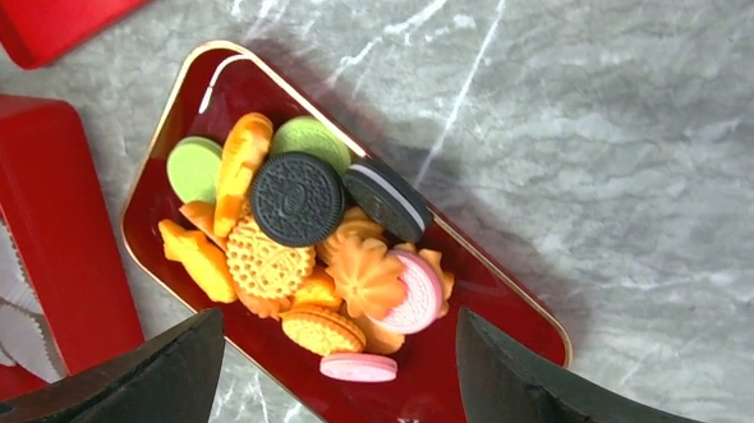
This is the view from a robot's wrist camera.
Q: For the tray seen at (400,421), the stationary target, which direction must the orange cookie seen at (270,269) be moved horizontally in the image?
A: Right.
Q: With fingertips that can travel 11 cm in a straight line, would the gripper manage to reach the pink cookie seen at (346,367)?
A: No.
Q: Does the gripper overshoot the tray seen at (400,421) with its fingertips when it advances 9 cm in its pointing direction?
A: Yes.
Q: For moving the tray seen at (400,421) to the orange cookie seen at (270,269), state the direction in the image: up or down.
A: Up.
